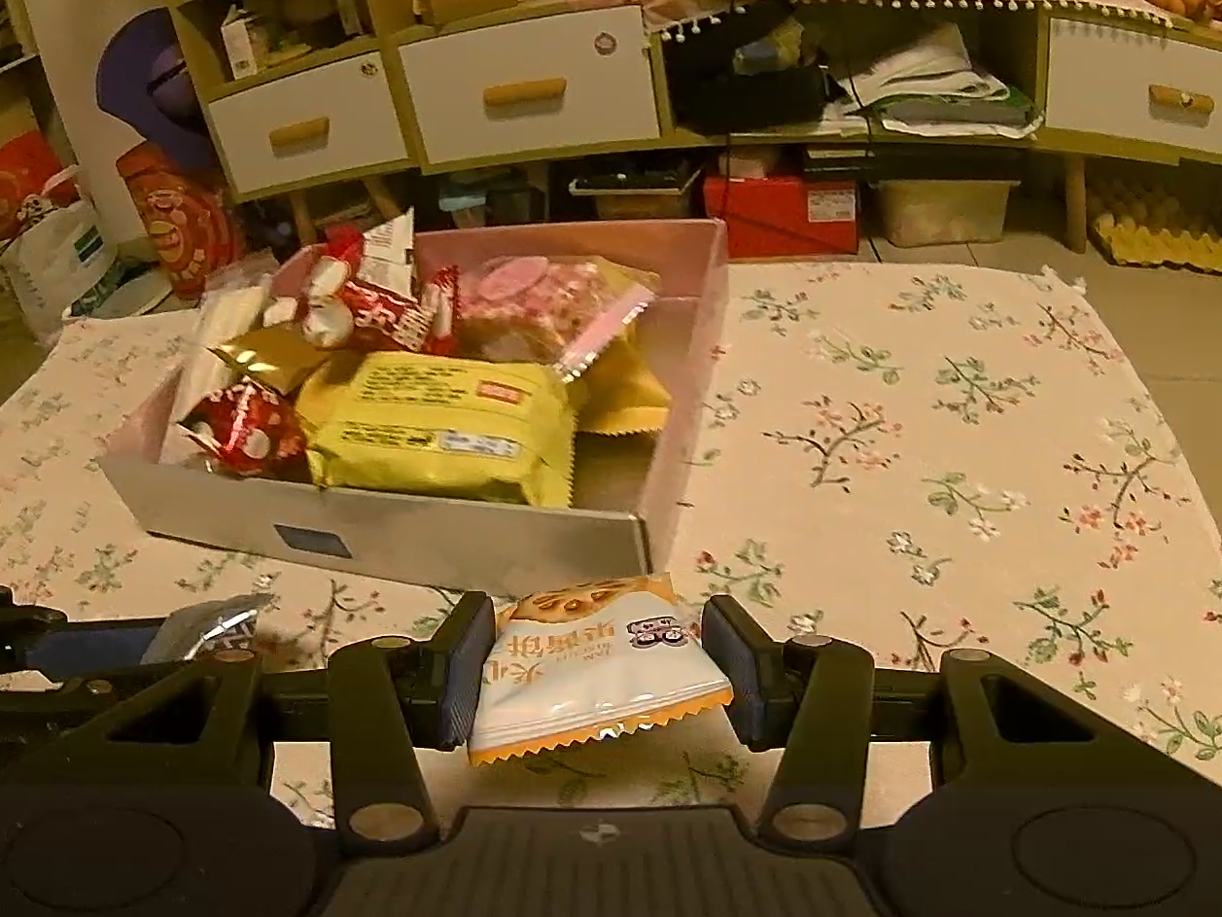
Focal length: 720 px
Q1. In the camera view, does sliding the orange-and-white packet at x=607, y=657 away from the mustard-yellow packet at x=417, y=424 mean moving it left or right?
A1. Right

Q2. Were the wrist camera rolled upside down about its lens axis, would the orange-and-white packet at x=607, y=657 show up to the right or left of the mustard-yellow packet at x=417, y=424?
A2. Left

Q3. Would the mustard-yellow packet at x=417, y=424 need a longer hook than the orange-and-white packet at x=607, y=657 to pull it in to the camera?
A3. Yes

